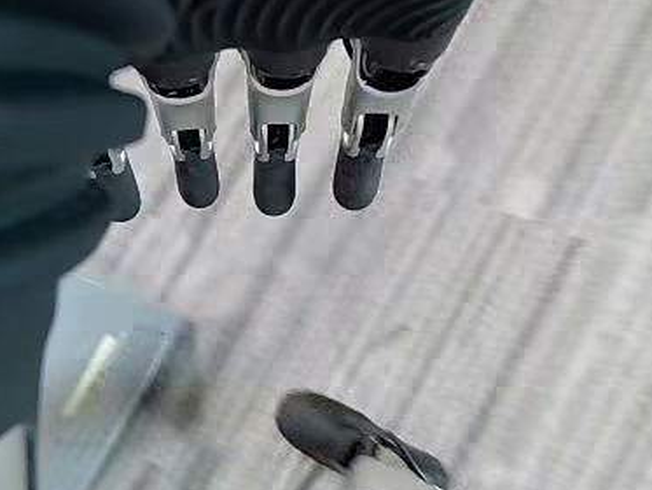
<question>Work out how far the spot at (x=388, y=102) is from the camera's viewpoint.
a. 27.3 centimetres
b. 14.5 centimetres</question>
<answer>b. 14.5 centimetres</answer>
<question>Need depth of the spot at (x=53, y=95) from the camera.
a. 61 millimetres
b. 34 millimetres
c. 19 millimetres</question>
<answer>a. 61 millimetres</answer>
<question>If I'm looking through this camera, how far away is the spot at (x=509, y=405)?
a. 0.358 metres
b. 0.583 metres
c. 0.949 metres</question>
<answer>b. 0.583 metres</answer>
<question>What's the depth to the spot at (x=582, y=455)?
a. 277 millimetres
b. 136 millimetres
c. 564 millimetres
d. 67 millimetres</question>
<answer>c. 564 millimetres</answer>
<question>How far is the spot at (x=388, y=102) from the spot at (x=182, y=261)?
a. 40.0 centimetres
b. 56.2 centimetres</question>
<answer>b. 56.2 centimetres</answer>
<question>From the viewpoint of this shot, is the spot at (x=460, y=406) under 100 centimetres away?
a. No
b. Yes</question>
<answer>b. Yes</answer>
